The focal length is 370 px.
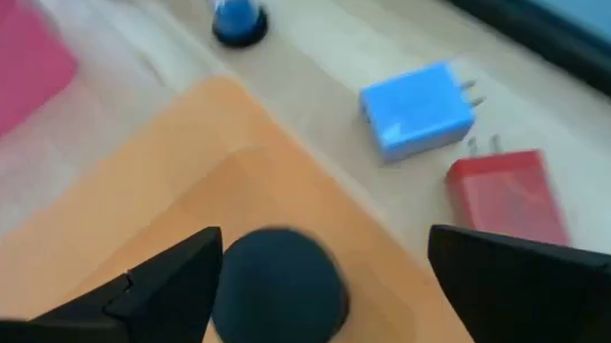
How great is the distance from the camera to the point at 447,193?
0.745 feet

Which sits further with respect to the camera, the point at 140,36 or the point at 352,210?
the point at 140,36

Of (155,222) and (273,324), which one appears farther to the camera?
(155,222)

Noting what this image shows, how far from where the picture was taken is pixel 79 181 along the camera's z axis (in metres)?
0.266

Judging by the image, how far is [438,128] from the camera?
21.6 cm

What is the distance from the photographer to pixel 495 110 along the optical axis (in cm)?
24.2

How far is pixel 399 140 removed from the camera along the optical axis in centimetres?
21.6

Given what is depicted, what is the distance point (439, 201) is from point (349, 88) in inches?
3.93

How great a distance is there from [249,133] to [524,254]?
0.210m

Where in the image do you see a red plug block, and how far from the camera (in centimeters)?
[503,196], 19.6 centimeters

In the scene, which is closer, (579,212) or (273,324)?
(273,324)

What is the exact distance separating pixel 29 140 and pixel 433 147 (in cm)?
30.7

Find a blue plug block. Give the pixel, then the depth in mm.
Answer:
(418, 108), 221 mm

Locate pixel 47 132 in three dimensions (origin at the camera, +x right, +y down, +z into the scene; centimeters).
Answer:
(-20.8, -3.1, 28.8)

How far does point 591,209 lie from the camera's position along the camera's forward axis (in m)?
0.212

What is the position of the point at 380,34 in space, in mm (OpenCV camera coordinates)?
(55, -102, 277)

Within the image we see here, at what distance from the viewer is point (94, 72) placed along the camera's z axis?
0.305m

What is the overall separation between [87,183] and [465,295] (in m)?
0.267

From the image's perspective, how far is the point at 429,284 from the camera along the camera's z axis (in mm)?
209
